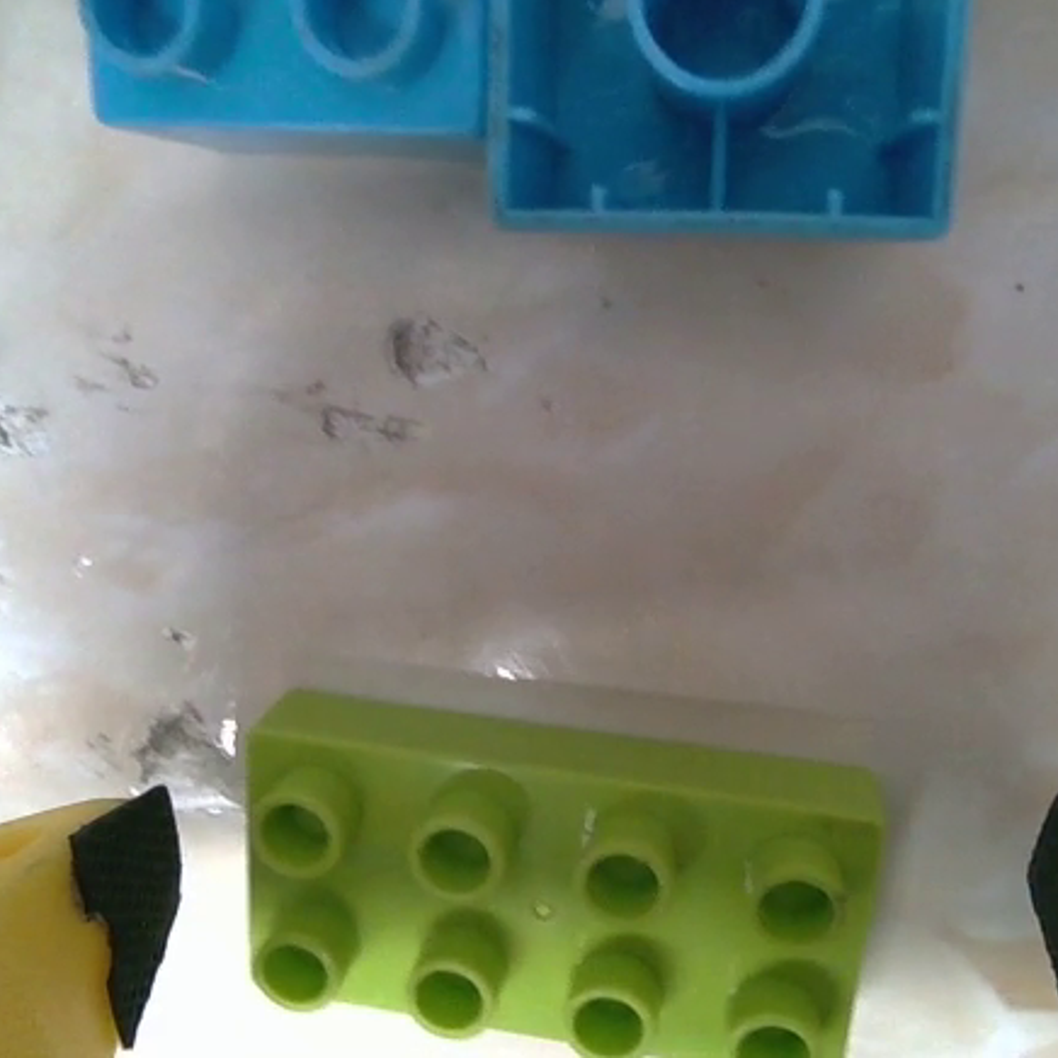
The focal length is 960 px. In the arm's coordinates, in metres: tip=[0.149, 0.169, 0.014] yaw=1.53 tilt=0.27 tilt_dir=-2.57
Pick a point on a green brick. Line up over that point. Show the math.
Green brick: pixel (607, 894)
Spot straight below the gripper: (601, 846)
Gap right in the image ≈ 0.000 m
Gap up in the image ≈ -0.006 m
Image right, in the arm's axes = (cos(yaw), sin(yaw)) = (cos(1.53), sin(1.53)) = (0.041, 0.999)
Image up, in the arm's axes = (-sin(yaw), cos(yaw)) = (-0.999, 0.041)
Move = gap right × image right + gap up × image up = 0.000 × (0.041, 0.999) + (-0.006) × (-0.999, 0.041) = (0.006, 0.000) m
Target = tip + move = (0.149, 0.169) + (0.006, 0.000) = (0.155, 0.169) m
Distance to move = √(0.006² + 0.000²) = 0.006 m
Already lined up (within 0.02 m)? 0.006 < 0.02, so yes
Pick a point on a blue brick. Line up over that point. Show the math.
Blue brick: pixel (258, 20)
Spot straight below the gripper: (601, 846)
Gap right in the image ≈ -0.025 m
Gap up in the image ≈ 0.073 m
Image right, in the arm's axes = (cos(yaw), sin(yaw)) = (cos(1.53), sin(1.53)) = (0.041, 0.999)
Image up, in the arm's axes = (-sin(yaw), cos(yaw)) = (-0.999, 0.041)
Move = gap right × image right + gap up × image up = -0.025 × (0.041, 0.999) + 0.073 × (-0.999, 0.041) = (-0.074, -0.022) m
Target = tip + move = (0.149, 0.169) + (-0.074, -0.022) = (0.075, 0.147) m
Distance to move = √((-0.074)² + (-0.022)²) = 0.077 m
Already lined up (within 0.02 m)? 0.077 ≥ 0.02, so no
